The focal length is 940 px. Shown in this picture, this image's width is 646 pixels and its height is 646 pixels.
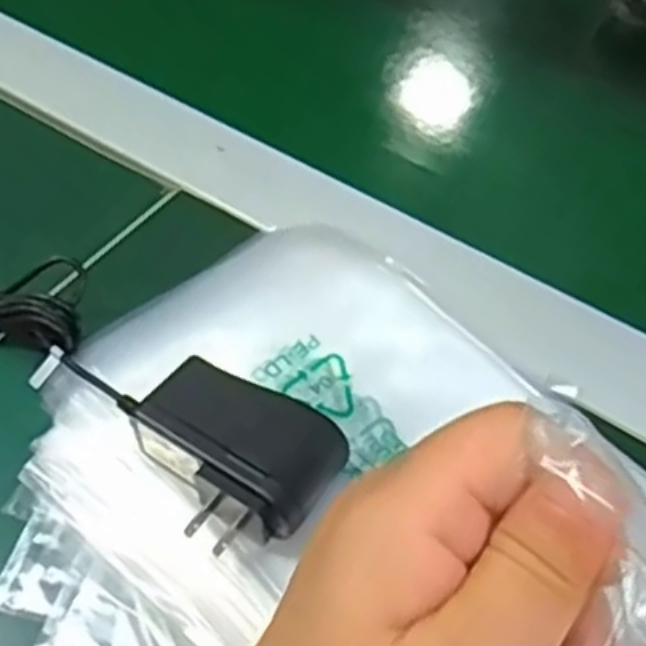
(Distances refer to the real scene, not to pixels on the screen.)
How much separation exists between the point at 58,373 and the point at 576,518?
266 millimetres

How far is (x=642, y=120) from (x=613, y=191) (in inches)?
1.90

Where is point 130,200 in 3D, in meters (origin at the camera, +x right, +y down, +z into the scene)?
(-0.098, -0.062, 0.478)

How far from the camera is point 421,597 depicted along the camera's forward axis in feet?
0.591

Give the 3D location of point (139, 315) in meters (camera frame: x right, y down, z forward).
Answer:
(-0.081, -0.003, 0.418)

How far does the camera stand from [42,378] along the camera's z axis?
1.296 ft

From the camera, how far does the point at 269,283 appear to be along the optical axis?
0.416 meters

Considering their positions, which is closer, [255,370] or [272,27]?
[255,370]

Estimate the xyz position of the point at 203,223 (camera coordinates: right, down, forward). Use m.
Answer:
(-0.062, -0.052, 0.487)

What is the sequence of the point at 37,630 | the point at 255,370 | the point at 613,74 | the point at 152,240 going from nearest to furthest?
1. the point at 37,630
2. the point at 255,370
3. the point at 152,240
4. the point at 613,74

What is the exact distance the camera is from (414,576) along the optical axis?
180 millimetres

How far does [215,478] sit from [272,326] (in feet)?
0.286

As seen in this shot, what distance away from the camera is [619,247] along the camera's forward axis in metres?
0.626

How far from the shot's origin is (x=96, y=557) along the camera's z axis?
0.357 m

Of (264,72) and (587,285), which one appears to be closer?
(587,285)

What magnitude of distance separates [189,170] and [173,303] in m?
0.119

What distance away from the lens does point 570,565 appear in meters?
0.184

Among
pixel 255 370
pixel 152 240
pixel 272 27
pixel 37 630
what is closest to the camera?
pixel 37 630

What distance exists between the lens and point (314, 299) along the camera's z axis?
406 millimetres

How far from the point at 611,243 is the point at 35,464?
1.341ft

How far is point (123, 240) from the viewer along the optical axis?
1.534 ft

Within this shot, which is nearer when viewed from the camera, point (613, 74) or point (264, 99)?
point (613, 74)

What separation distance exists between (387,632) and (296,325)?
0.763ft
